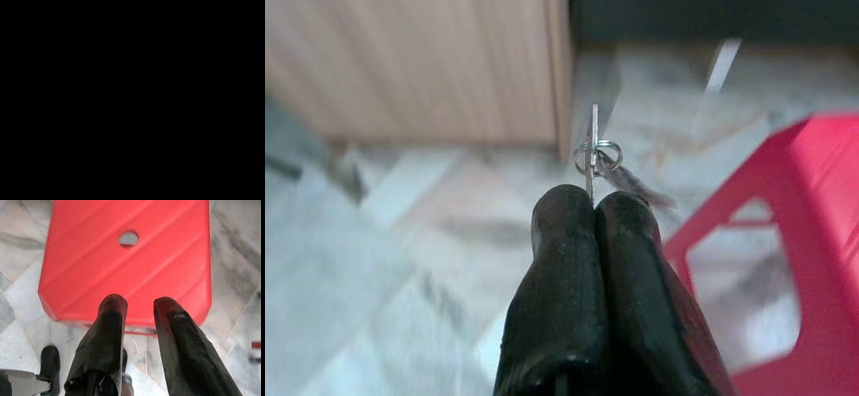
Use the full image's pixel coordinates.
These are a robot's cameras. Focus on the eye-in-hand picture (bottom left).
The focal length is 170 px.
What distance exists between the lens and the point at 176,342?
0.06m

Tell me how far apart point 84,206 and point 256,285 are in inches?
29.61

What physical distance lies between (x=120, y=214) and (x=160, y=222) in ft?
0.22

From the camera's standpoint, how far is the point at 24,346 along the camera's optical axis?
64.4 centimetres

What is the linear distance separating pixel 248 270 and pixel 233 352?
1.163 ft

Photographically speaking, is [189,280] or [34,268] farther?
[34,268]

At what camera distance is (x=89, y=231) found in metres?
0.26

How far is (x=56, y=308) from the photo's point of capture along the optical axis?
0.798 ft

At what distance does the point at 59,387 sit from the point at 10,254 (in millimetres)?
597

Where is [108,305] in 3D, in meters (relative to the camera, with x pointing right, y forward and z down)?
(-0.010, 0.081, 0.005)

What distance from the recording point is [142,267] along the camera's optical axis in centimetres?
24.8

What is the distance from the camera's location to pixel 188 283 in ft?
0.79

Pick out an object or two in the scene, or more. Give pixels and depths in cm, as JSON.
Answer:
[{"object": "red plastic stool", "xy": [127, 261], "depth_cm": 25.0}]

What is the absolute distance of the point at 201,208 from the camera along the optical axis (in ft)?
0.88

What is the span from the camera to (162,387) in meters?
0.61

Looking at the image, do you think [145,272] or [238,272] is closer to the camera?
[145,272]

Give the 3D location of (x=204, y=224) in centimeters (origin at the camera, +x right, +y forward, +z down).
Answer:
(12.3, 26.1, -11.7)
